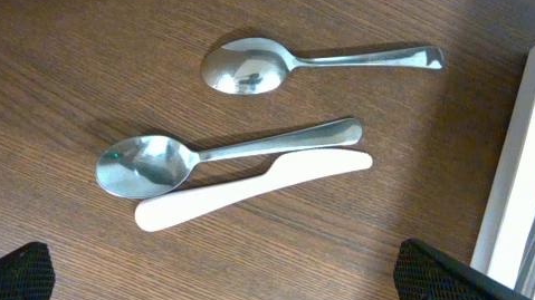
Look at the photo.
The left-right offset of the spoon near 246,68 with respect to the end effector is 1.4cm right.
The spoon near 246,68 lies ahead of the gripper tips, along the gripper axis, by 18.8cm.
